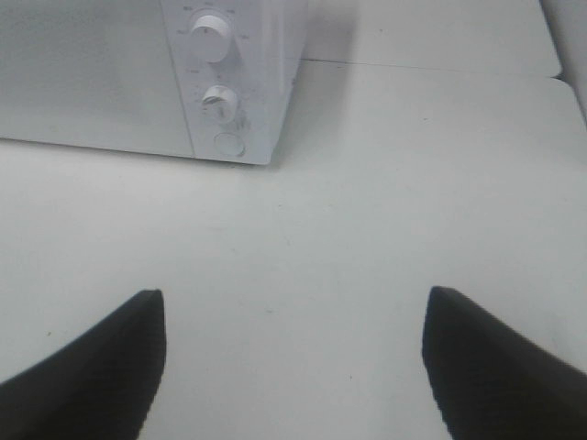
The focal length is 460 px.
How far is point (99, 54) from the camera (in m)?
0.46
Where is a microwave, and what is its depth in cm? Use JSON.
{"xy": [184, 78], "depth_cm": 46.5}
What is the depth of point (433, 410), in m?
0.39
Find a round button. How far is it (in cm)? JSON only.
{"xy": [211, 29], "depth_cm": 39.9}
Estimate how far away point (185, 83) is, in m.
0.47
